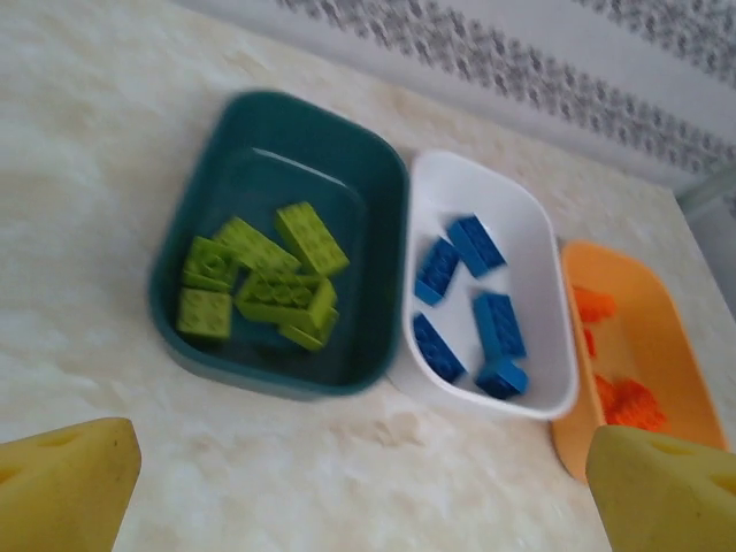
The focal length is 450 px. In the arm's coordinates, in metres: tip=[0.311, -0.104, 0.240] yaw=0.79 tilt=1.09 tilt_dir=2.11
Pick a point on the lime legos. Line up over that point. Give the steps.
Lime legos: at (271, 282)
Spot straight below the gripper: (195, 525)
Offset right in the picture ≈ 0.020 m
Offset up in the picture ≈ 0.162 m
Picture right, in the arm's axes = (cos(yaw), sin(yaw)) = (cos(0.79), sin(0.79)) = (0.704, 0.710)
Picture up, in the arm's axes = (-sin(yaw), cos(yaw)) = (-0.710, 0.704)
Move = offset right × picture right + offset up × picture up = 0.020 × (0.704, 0.710) + 0.162 × (-0.710, 0.704) = (-0.101, 0.128) m
Target = tip + move = (0.311, -0.104) + (-0.101, 0.128) = (0.210, 0.024) m
Distance to move = √((-0.101)² + 0.128²) = 0.163 m
Lined up before moving (within 0.02 m)? 0.163 ≥ 0.02, so no
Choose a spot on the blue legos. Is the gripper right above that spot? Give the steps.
Blue legos: at (500, 327)
Spot straight below the gripper: (195, 525)
Offset right in the picture ≈ 0.233 m
Offset up in the picture ≈ 0.169 m
Picture right, in the arm's axes = (cos(yaw), sin(yaw)) = (cos(0.79), sin(0.79)) = (0.704, 0.710)
Picture up, in the arm's axes = (-sin(yaw), cos(yaw)) = (-0.710, 0.704)
Move = offset right × picture right + offset up × picture up = 0.233 × (0.704, 0.710) + 0.169 × (-0.710, 0.704) = (0.044, 0.284) m
Target = tip + move = (0.311, -0.104) + (0.044, 0.284) = (0.355, 0.180) m
Distance to move = √(0.044² + 0.284²) = 0.287 m
Lined up (within 0.02 m)? 0.287 ≥ 0.02, so no
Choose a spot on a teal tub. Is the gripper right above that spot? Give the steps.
Teal tub: at (189, 207)
Spot straight below the gripper: (195, 525)
Offset right in the picture ≈ -0.049 m
Offset up in the picture ≈ 0.181 m
Picture right, in the arm's axes = (cos(yaw), sin(yaw)) = (cos(0.79), sin(0.79)) = (0.704, 0.710)
Picture up, in the arm's axes = (-sin(yaw), cos(yaw)) = (-0.710, 0.704)
Move = offset right × picture right + offset up × picture up = -0.049 × (0.704, 0.710) + 0.181 × (-0.710, 0.704) = (-0.163, 0.093) m
Target = tip + move = (0.311, -0.104) + (-0.163, 0.093) = (0.148, -0.011) m
Distance to move = √((-0.163)² + 0.093²) = 0.188 m
Lined up (within 0.02 m)? 0.188 ≥ 0.02, so no
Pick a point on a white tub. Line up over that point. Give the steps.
White tub: at (530, 219)
Spot straight below the gripper: (195, 525)
Offset right in the picture ≈ 0.270 m
Offset up in the picture ≈ 0.289 m
Picture right, in the arm's axes = (cos(yaw), sin(yaw)) = (cos(0.79), sin(0.79)) = (0.704, 0.710)
Picture up, in the arm's axes = (-sin(yaw), cos(yaw)) = (-0.710, 0.704)
Move = offset right × picture right + offset up × picture up = 0.270 × (0.704, 0.710) + 0.289 × (-0.710, 0.704) = (-0.015, 0.395) m
Target = tip + move = (0.311, -0.104) + (-0.015, 0.395) = (0.296, 0.291) m
Distance to move = √((-0.015)² + 0.395²) = 0.395 m
Lined up before moving (within 0.02 m)? 0.395 ≥ 0.02, so no
